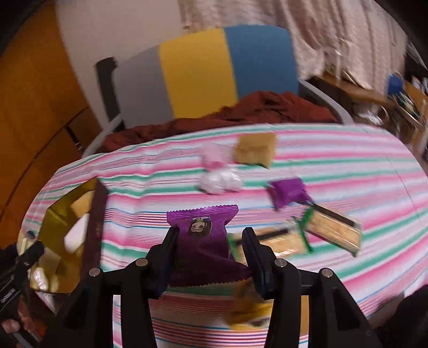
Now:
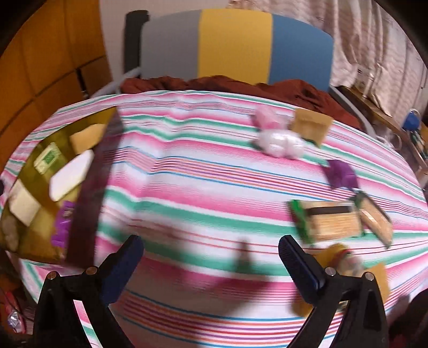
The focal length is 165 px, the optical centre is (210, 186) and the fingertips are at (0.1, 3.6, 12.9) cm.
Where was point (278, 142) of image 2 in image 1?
[215, 182]
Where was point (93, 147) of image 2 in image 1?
[89, 210]
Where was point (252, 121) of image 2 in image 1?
[202, 161]
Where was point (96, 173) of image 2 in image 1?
[94, 230]
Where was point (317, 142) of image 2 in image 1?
[264, 164]
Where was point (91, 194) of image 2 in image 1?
[92, 246]
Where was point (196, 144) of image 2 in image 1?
[157, 197]
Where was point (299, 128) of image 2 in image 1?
[243, 157]
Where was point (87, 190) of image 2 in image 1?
[89, 244]
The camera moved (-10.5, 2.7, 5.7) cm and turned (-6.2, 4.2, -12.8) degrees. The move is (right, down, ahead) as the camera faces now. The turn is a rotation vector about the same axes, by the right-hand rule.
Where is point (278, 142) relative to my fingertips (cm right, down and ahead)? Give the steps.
In image 1: (215, 182)
Lens distortion: too large to triangulate
Estimated depth ~ 21.5 cm
Right of the camera ~ 9.7 cm
Down from the camera ~ -6.3 cm
From the fingertips = (right, down, depth) - fingertips = (9.7, -6.3, 21.5) - (0.1, 3.6, 12.9) = (9.6, -9.9, 8.6) cm
Would closing now pinch that exact spot? no
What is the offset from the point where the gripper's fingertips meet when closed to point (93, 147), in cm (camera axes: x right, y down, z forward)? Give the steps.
In image 1: (89, 210)
Lens distortion: too large to triangulate
Estimated depth ~ 23.6 cm
Right of the camera ~ -21.1 cm
Down from the camera ~ -7.0 cm
From the fingertips = (right, down, depth) - fingertips = (-21.1, -7.0, 23.6) - (0.1, 3.6, 12.9) = (-21.2, -10.6, 10.7) cm
Would closing now pinch that exact spot? no
